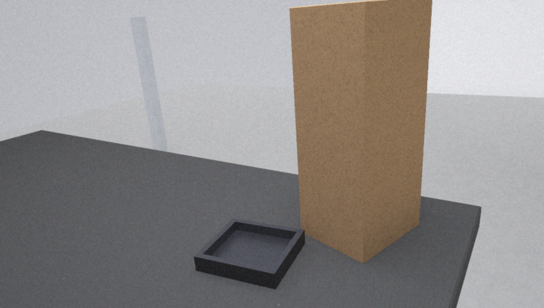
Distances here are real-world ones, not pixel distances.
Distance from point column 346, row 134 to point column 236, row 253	163 millimeters
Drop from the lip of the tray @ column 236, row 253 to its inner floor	10 millimeters
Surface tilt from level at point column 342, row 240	90 deg
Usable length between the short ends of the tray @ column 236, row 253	73 millimeters
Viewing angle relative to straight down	71 deg
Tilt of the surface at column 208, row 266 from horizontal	90 deg
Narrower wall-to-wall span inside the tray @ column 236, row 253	65 millimeters
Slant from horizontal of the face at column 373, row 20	90 deg
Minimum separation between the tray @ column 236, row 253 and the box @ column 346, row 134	12 millimeters
